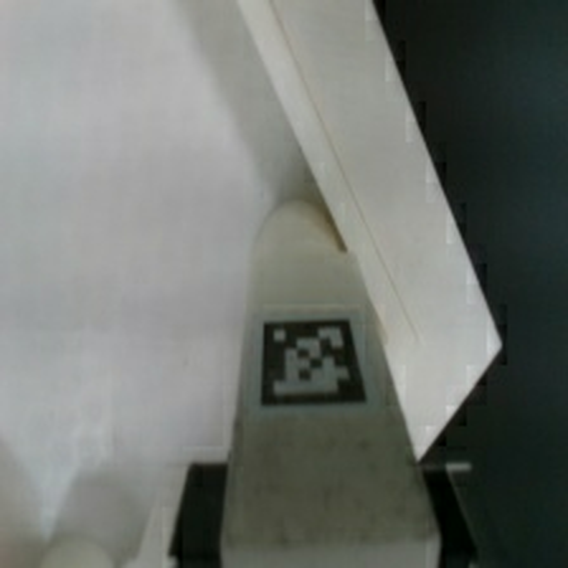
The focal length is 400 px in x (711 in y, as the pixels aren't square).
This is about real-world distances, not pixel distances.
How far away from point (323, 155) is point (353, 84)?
13 mm

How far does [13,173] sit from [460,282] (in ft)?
0.467

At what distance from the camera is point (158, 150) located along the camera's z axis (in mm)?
132

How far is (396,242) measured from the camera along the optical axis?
0.386ft

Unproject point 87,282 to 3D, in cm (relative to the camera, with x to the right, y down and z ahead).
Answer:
(-6.9, 0.1, 13.9)

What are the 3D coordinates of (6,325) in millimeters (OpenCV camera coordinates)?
(-98, 9, 140)

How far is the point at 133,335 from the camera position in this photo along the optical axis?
14.4 cm

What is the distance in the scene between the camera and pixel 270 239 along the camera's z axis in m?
0.111

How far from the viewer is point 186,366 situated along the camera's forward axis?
14.8 cm

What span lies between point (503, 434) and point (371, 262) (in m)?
0.092

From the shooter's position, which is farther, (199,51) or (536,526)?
(536,526)

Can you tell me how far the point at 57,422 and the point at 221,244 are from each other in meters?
0.073

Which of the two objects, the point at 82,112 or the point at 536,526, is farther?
the point at 536,526

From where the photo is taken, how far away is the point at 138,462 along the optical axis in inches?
6.06

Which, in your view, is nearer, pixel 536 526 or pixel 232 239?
pixel 232 239

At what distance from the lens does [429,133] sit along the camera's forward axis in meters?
0.141

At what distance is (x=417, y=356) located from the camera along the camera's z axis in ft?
0.412
